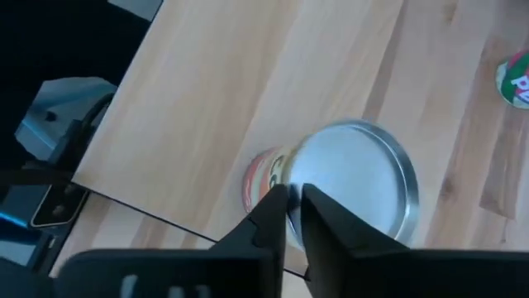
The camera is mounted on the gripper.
Looking at this frame, should the TCP go left to align with the can @ (513, 69)?
No.
What's the approach-axis offset to the can @ (513, 69) from the fingertips? Tell me briefly.
About 19.0 centimeters, forward only.
